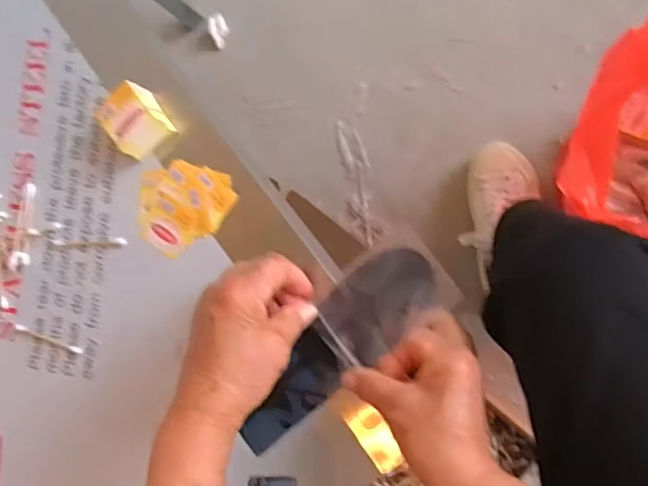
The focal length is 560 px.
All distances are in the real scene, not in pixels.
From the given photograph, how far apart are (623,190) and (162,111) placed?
536mm

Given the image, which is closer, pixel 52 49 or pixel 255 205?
pixel 255 205

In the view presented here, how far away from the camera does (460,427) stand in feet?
1.10

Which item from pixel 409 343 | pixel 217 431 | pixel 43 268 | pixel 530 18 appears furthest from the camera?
pixel 530 18

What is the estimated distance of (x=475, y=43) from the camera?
0.83 metres

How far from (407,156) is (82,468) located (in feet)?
1.97

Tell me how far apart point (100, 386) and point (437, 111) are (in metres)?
0.61

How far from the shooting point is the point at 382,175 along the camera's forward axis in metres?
0.88

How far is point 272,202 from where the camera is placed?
0.44 metres

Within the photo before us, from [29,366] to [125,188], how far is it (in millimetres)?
178

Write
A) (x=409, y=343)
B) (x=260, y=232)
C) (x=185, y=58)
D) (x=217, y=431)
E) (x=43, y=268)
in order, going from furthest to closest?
(x=185, y=58) > (x=43, y=268) > (x=260, y=232) > (x=409, y=343) > (x=217, y=431)

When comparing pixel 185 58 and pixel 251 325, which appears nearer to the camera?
pixel 251 325

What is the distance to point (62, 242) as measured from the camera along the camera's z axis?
1.629 feet

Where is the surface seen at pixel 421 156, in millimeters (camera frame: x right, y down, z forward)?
(150, -133, 855)

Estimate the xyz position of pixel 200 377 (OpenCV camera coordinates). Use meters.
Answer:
(-0.074, 0.081, 0.343)

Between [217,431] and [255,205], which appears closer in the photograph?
[217,431]

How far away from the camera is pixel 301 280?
406 millimetres

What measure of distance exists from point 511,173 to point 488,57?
194 millimetres

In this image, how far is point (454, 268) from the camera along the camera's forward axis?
2.695 ft

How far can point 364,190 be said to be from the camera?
888mm

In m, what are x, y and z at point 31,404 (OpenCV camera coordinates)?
(-0.249, 0.138, 0.494)

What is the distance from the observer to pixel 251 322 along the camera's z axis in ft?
1.15

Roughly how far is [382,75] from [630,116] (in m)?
0.38
